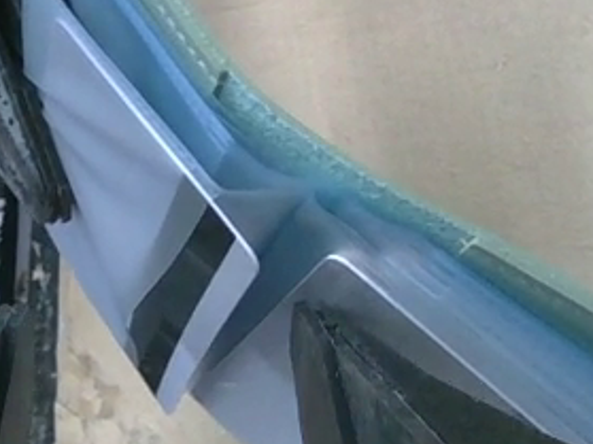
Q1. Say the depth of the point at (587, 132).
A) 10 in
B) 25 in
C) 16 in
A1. A

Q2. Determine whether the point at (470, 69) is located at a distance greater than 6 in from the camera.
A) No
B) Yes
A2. B

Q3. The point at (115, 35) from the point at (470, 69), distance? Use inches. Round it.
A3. 6 in

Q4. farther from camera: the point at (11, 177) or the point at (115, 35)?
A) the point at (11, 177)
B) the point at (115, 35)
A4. A

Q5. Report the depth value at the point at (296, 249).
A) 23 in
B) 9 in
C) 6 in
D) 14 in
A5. C

